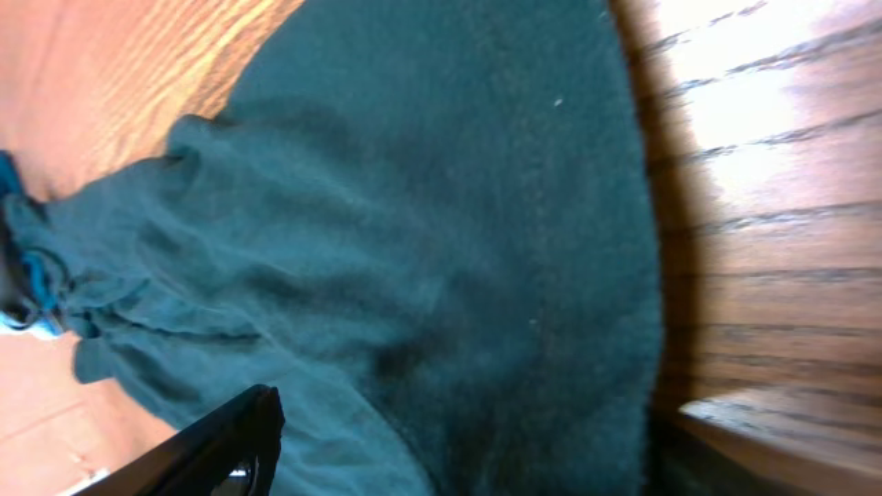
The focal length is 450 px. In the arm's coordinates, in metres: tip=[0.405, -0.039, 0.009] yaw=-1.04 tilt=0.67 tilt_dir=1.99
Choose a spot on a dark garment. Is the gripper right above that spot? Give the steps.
Dark garment: pixel (375, 248)
Spot straight below the gripper: (479, 372)
Error right in the image ≈ -0.034 m
Error up in the image ≈ 0.022 m
Image right, in the arm's axes = (cos(yaw), sin(yaw)) = (cos(-1.04), sin(-1.04)) = (0.506, -0.862)
Image up, in the arm's axes = (-sin(yaw), cos(yaw)) = (0.862, 0.506)
Move = error right × image right + error up × image up = -0.034 × (0.506, -0.862) + 0.022 × (0.862, 0.506) = (0.002, 0.040) m
New position = tip + move = (0.405, -0.039) + (0.002, 0.040) = (0.407, 0.001) m
Length of the move = √(0.002² + 0.040²) = 0.040 m
Lined up (within 0.02 m)? 0.040 ≥ 0.02, so no
